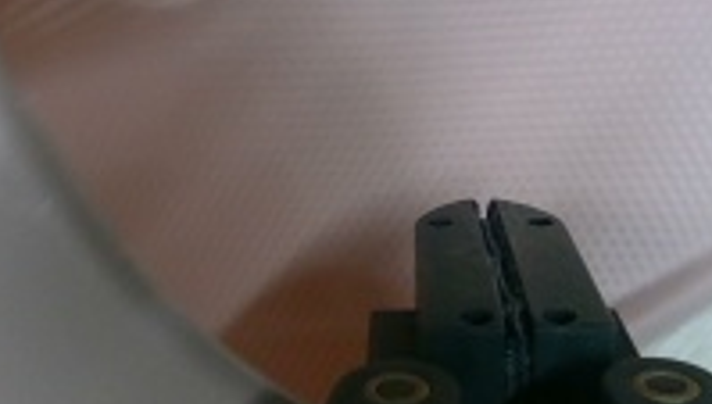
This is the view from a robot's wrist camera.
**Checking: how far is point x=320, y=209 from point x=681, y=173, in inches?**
approx. 2.7 in

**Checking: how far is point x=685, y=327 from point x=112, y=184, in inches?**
approx. 4.4 in

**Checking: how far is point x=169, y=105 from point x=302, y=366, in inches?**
approx. 2.1 in

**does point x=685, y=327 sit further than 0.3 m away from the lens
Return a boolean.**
false

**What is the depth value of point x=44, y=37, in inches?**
approx. 5.8 in

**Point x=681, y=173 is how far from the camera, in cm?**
approx. 14.6 cm

